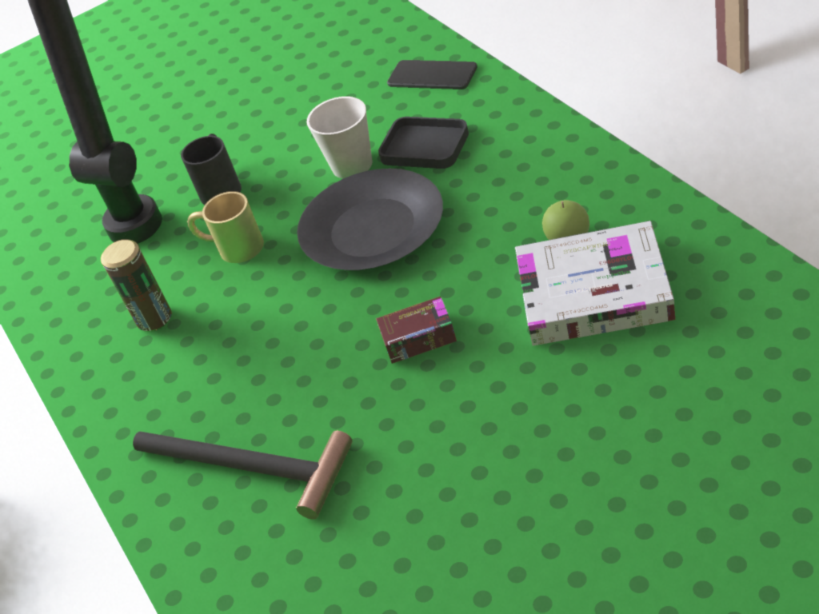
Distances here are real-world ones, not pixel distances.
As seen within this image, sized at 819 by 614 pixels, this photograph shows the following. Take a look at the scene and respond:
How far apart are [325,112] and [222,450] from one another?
1.965 ft

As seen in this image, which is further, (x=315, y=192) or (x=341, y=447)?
(x=315, y=192)

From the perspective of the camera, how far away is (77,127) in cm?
167.4

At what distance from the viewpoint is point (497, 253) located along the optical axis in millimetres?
1607

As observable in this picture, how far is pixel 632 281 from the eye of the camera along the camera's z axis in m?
1.463

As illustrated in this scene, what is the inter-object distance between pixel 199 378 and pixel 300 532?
0.309 meters

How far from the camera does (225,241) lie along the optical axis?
168.3 centimetres

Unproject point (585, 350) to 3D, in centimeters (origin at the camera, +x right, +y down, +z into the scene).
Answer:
(21.8, 5.4, 145.1)

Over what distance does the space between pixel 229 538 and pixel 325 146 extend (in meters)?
0.640

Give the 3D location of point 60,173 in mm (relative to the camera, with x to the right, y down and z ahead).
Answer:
(-588, -224, 1975)

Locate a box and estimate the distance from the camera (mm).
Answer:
[416,329], 1489 mm

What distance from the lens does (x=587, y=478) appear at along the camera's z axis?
51.91 inches

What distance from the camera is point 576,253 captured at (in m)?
1.519

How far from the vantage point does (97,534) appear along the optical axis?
2.488 meters

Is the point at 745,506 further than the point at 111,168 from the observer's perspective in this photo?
No

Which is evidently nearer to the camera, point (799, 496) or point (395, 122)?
point (799, 496)

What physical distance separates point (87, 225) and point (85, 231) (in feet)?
0.049

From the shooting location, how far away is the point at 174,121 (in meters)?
2.010

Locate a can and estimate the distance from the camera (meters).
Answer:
(136,285), 1.583 meters
